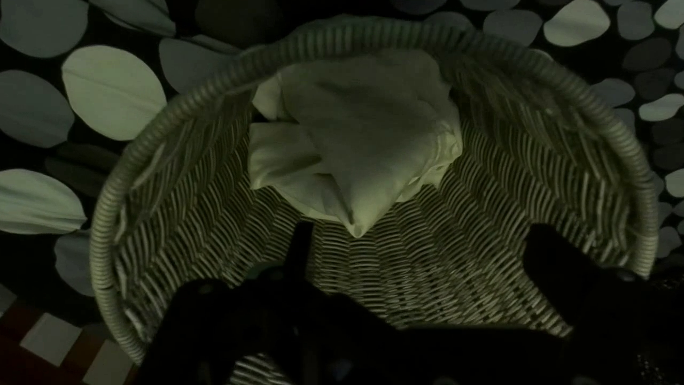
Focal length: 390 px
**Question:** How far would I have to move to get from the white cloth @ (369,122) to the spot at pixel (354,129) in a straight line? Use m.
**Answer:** 0.015 metres

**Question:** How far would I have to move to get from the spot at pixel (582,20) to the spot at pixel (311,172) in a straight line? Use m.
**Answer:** 0.295 metres

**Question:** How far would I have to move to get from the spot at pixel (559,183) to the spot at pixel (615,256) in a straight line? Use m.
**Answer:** 0.053 metres

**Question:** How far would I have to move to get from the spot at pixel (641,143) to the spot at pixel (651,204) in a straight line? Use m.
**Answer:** 0.368 metres

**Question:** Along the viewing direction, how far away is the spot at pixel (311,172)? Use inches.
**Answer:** 13.5 inches

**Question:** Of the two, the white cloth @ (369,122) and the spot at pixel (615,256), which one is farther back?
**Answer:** The white cloth @ (369,122)

